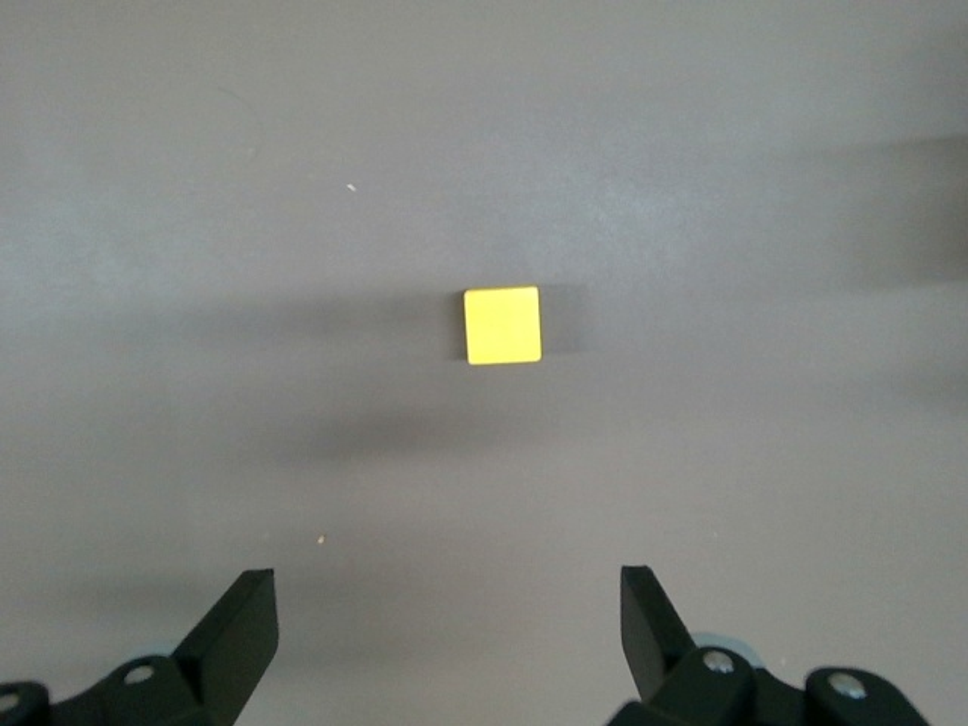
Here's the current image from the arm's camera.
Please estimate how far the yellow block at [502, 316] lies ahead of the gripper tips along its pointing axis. 238 millimetres.
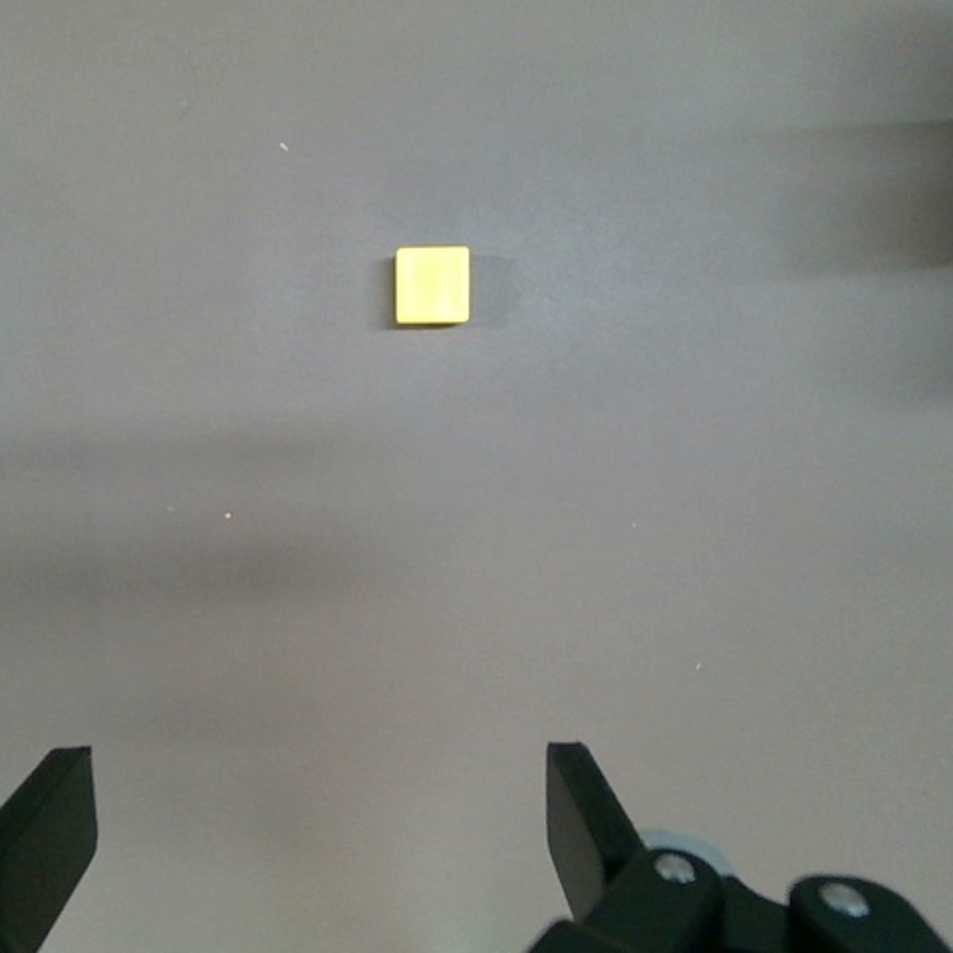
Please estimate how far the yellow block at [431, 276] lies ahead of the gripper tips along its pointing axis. 382 millimetres.
